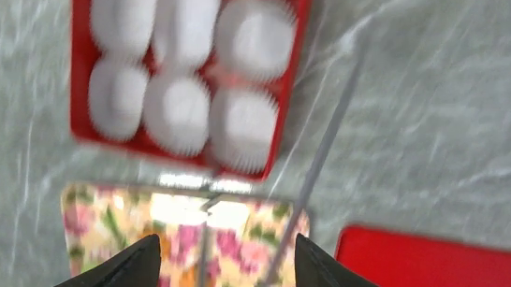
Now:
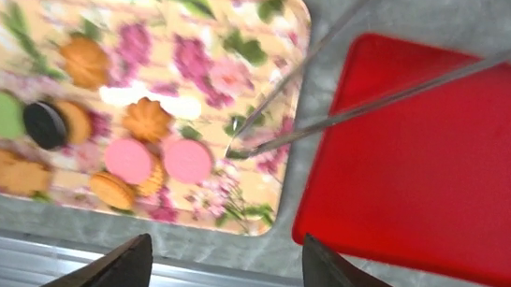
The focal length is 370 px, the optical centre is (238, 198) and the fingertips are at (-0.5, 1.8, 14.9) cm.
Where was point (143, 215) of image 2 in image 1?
out of view
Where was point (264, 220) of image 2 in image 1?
out of view
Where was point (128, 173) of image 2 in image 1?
out of view
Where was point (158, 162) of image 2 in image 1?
out of view
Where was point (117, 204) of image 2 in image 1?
out of view
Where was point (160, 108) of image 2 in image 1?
[206, 274]
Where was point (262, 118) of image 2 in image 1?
[280, 279]
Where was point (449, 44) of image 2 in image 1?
[415, 230]
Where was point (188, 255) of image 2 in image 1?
out of view
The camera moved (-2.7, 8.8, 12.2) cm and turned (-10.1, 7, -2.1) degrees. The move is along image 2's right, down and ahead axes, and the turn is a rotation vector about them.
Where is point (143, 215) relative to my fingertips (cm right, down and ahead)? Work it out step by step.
Match in image 1: out of view, so can't triangulate
Depth by eye ~ 36.8 cm
Right of the camera = (x - centre x) * depth / focal length = (143 - 238) * 36.8 / 370 = -9.4 cm
Down from the camera = (y - centre y) * depth / focal length = (215 - 198) * 36.8 / 370 = 1.7 cm
From the fingertips = (right, down, depth) - fingertips = (-9.4, 1.7, 36.8) - (-0.5, 1.8, 14.9) = (-8.9, -0.1, 21.9) cm
Is that point where the fingertips would close? no
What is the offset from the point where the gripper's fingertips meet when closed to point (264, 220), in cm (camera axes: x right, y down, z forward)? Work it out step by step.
Match in image 1: out of view, so can't triangulate
Depth by eye ~ 36.1 cm
Right of the camera = (x - centre x) * depth / focal length = (264 - 238) * 36.1 / 370 = 2.5 cm
Down from the camera = (y - centre y) * depth / focal length = (220 - 198) * 36.1 / 370 = 2.1 cm
From the fingertips = (right, down, depth) - fingertips = (2.5, 2.1, 36.1) - (-0.5, 1.8, 14.9) = (3.0, 0.3, 21.2) cm
Is that point where the fingertips would close? no
